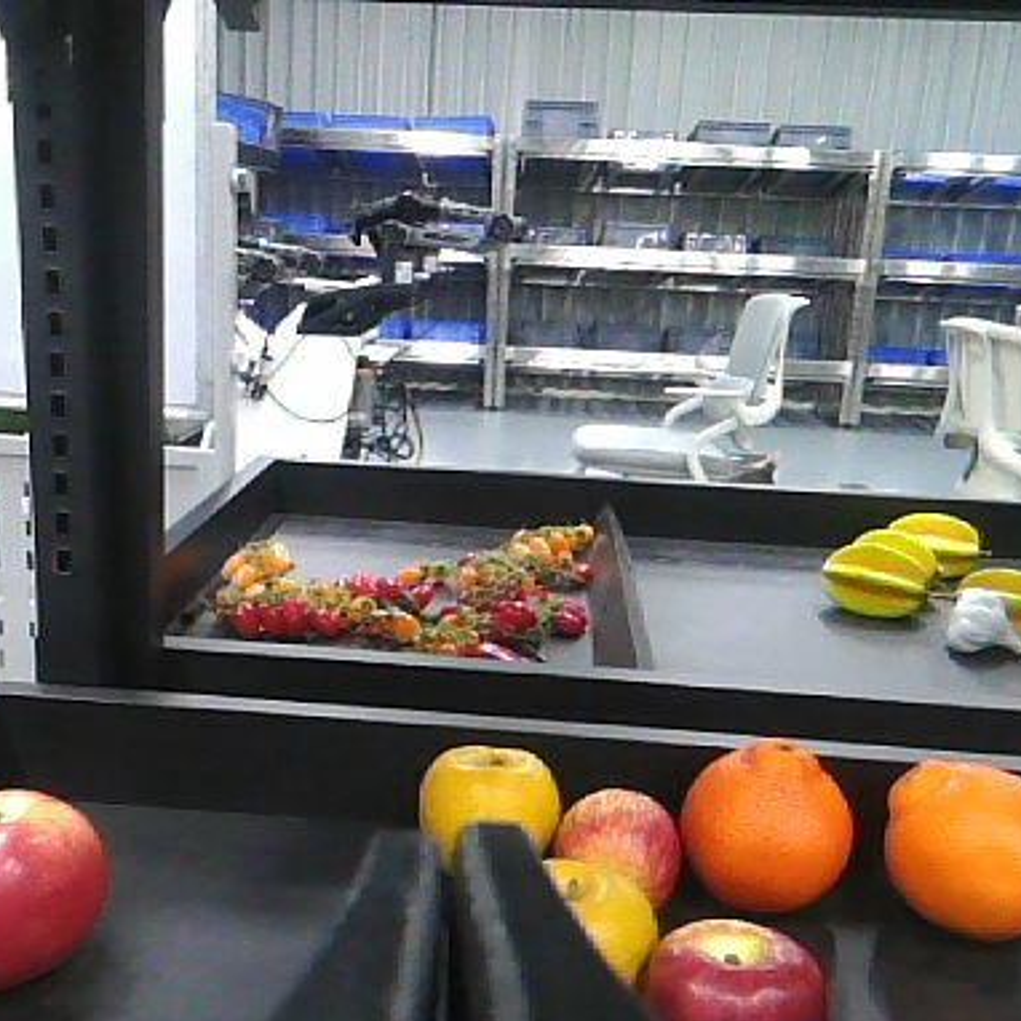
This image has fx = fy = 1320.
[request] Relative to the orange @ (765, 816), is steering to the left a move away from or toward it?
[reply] Away from
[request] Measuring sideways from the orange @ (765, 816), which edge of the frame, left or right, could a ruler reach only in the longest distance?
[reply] Left
